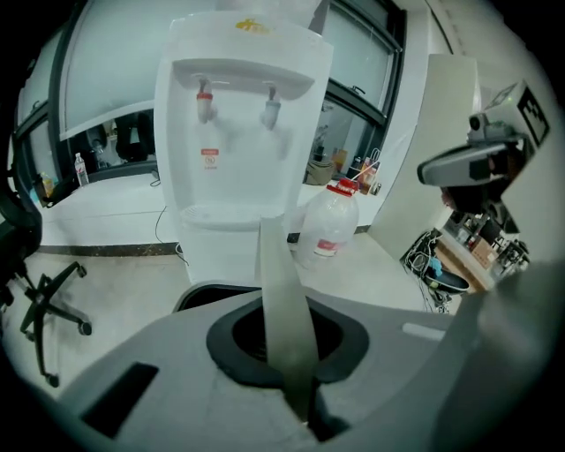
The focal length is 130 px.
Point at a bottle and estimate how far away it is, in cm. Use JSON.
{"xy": [332, 214], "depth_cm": 54.7}
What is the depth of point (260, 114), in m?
0.209
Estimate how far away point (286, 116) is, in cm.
22.2
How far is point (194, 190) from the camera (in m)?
0.257
